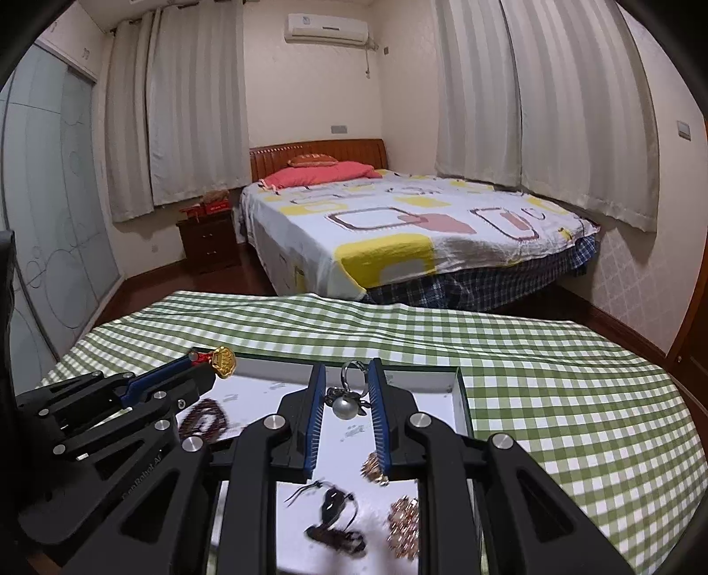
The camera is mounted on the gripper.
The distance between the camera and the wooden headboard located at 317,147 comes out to 225.9 cm.
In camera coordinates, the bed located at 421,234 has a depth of 56.5 cm.
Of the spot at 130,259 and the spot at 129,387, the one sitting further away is the spot at 130,259.
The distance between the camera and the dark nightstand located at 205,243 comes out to 192.1 cm.
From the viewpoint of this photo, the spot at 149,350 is 37.2 cm away.
